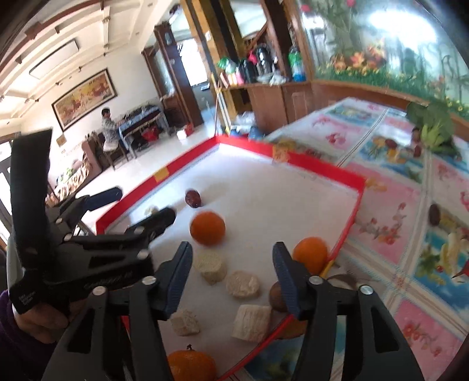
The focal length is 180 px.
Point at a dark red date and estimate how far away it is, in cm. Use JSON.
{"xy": [193, 198], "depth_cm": 21.7}
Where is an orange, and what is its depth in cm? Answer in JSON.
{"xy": [207, 228], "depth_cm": 16.2}
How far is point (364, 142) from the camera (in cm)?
25.6
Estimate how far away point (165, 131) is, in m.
3.429
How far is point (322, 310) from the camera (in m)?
0.054
